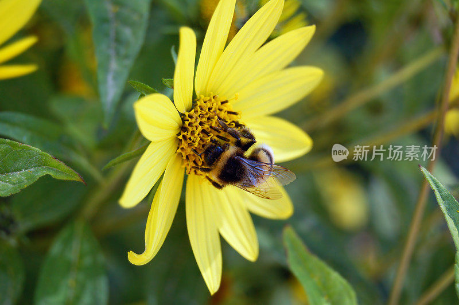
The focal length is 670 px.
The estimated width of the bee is 1.1 cm.
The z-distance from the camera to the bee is 14.0 cm.
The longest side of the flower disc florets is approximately 1.6 cm.
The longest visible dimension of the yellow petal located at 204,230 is 2.5 cm.
